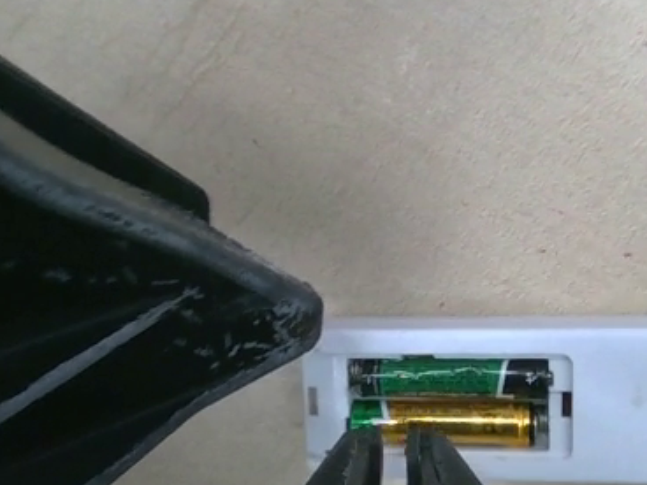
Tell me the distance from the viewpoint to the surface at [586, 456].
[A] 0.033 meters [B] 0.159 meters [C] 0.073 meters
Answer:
B
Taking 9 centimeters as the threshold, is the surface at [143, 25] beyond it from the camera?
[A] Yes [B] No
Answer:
A
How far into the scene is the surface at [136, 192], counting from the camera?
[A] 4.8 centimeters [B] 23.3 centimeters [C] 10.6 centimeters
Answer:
C
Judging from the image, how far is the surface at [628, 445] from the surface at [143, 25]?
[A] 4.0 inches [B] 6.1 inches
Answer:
B
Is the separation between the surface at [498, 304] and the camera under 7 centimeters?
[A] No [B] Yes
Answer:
A
